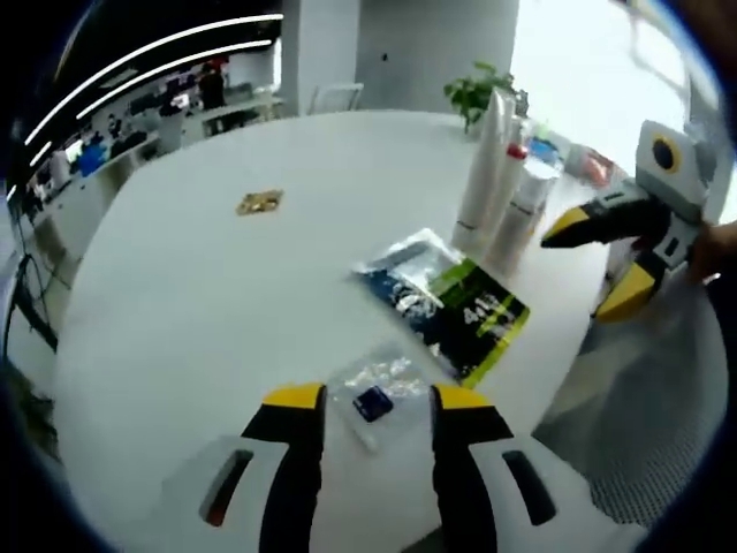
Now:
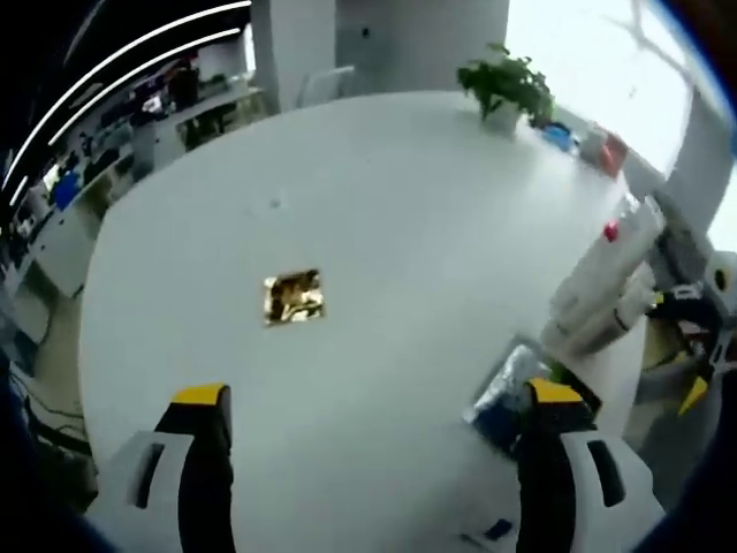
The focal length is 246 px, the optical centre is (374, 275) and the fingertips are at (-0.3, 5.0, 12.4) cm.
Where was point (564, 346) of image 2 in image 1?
[475, 247]
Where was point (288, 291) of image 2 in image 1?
[258, 198]
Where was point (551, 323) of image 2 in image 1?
[457, 224]
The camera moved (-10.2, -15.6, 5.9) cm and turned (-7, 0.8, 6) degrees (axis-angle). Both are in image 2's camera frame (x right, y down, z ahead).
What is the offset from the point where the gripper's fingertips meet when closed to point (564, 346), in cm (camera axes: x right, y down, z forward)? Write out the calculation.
Same point in image 1: (475, 247)
Lens distortion: too large to triangulate
Estimated depth ≈ 20.9 cm
Right of the camera ≈ 21.8 cm
Down from the camera ≈ 8.1 cm
From the fingertips = (right, down, depth) - fingertips = (21.8, 8.1, 20.9) - (-0.3, 5.0, 12.4) = (22.1, 3.1, 8.5) cm
Between the fingers? no
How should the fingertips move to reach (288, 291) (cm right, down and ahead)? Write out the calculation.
Same point in image 1: (258, 198)
Lens distortion: too large to triangulate
Estimated depth ≈ 25.7 cm
Right of the camera ≈ -9.4 cm
Down from the camera ≈ 1.8 cm
From the fingertips = (right, down, depth) - fingertips = (-9.4, 1.8, 25.7) - (-0.3, 5.0, 12.4) = (-9.1, -3.2, 13.3) cm
Between the fingers? no
